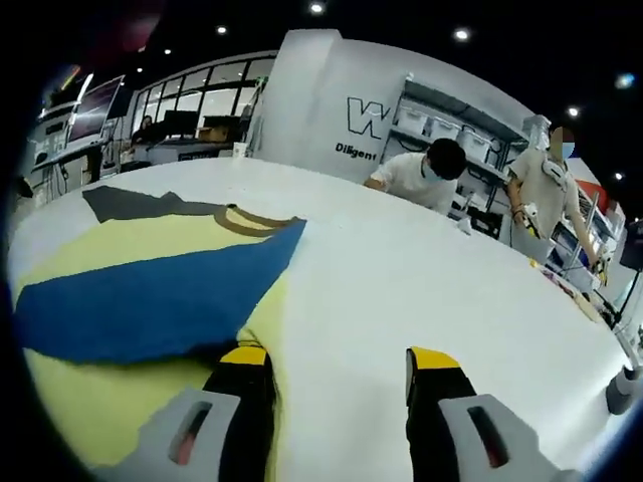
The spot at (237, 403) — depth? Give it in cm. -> 4.9 cm.
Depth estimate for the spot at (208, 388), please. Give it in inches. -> 2.1 in.
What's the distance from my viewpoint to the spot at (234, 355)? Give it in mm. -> 76 mm.
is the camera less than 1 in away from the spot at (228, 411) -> No.
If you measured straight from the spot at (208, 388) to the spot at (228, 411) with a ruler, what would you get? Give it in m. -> 0.016 m.
